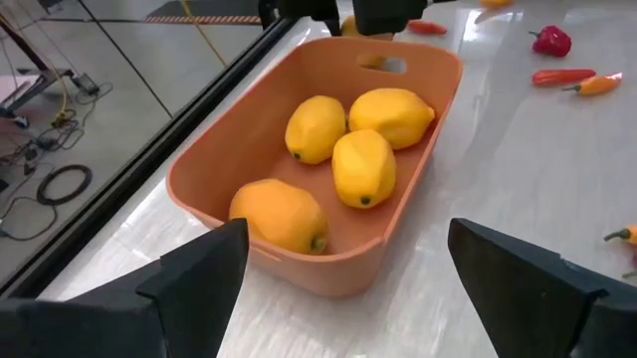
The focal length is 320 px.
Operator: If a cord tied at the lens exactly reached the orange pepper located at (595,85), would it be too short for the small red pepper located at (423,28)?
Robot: yes
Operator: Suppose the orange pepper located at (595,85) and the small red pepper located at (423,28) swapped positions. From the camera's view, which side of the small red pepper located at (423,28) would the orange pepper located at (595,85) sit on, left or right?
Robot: left
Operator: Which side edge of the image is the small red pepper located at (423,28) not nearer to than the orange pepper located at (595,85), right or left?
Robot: right
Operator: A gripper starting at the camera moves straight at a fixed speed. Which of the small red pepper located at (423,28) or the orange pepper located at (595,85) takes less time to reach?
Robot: the orange pepper
